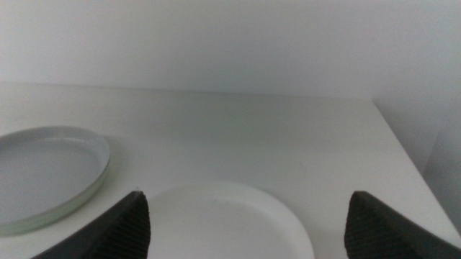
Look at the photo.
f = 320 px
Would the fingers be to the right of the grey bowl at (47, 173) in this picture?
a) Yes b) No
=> a
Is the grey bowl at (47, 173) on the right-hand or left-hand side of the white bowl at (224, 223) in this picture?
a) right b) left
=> b
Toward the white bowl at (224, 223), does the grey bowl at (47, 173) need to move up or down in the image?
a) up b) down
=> b
